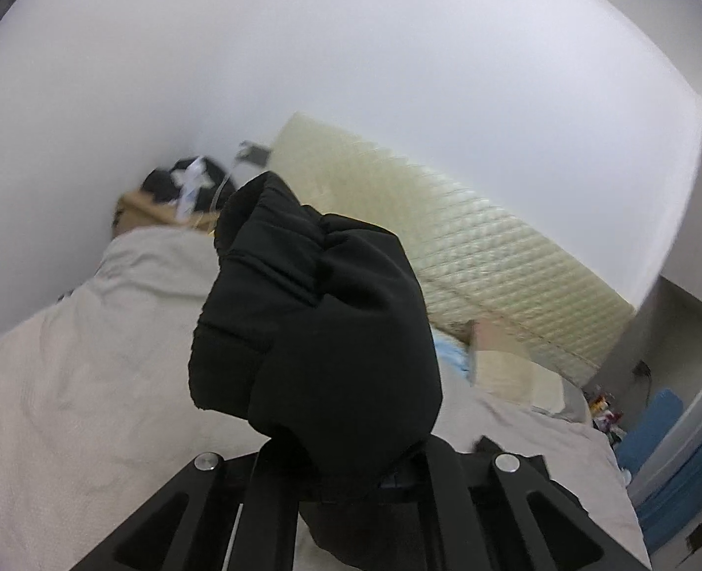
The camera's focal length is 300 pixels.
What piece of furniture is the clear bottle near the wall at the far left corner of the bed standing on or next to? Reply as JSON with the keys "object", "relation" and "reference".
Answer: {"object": "clear bottle", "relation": "next to", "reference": "wooden nightstand"}
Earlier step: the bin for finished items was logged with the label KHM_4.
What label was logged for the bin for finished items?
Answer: The bin for finished items was logged with the label KHM_4.
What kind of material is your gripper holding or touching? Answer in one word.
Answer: Fabric
Which is farther away in this picture, pixel column 547, row 379 or pixel column 579, row 385? Tell me briefly.
Answer: Looks like pixel column 579, row 385.
Which is farther from the spot the photo was taken from, pixel column 227, row 107 or the spot @ column 313, row 333? Tell me briefly.
Answer: pixel column 227, row 107
please estimate depth for pixel column 505, row 413
Answer in a sentence.
Answer: That's 28.5in.
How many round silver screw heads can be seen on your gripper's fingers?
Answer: Two screw heads
